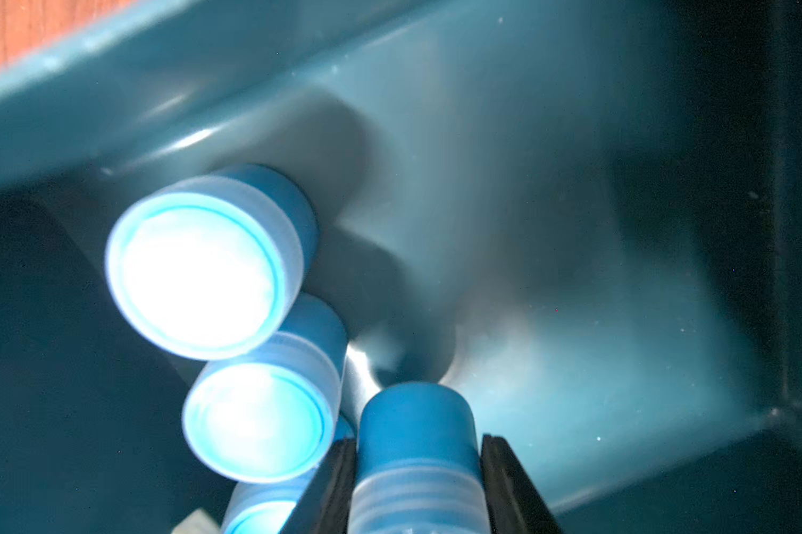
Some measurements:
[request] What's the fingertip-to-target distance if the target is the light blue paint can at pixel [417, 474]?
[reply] 2.1 centimeters.
